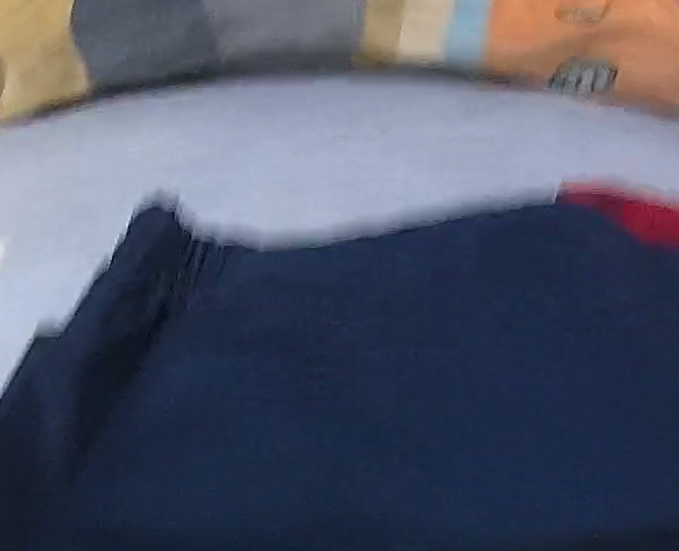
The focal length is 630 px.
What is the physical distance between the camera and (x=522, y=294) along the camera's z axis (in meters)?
0.205

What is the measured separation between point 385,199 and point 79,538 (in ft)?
0.728

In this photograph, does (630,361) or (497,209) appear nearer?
(630,361)

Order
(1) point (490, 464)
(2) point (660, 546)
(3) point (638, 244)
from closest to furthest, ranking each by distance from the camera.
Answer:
(2) point (660, 546), (1) point (490, 464), (3) point (638, 244)

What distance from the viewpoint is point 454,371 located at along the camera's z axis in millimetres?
181

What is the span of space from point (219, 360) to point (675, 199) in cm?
26.8

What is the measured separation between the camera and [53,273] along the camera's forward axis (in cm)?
27.7

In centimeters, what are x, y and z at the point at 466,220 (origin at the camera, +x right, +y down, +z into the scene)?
(4.8, -2.2, 23.7)

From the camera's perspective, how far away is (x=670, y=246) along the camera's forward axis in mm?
230

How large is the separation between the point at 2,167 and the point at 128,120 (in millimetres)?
98

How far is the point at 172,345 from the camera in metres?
0.196

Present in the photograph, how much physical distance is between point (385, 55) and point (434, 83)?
42mm

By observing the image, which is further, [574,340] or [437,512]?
[574,340]

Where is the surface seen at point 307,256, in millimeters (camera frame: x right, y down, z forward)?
(-11, -7, 225)

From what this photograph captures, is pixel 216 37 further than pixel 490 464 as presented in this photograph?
Yes

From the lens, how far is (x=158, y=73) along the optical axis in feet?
1.540

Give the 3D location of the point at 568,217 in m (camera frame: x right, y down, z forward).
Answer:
(0.088, -0.026, 0.234)

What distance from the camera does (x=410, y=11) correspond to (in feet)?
1.393

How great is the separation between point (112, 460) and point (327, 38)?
36.7cm

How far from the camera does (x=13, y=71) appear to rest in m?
0.457

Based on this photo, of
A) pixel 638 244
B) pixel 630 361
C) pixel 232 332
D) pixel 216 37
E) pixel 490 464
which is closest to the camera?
pixel 490 464

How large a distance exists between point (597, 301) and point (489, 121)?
0.226m

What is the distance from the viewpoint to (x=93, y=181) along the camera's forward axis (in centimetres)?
35.8
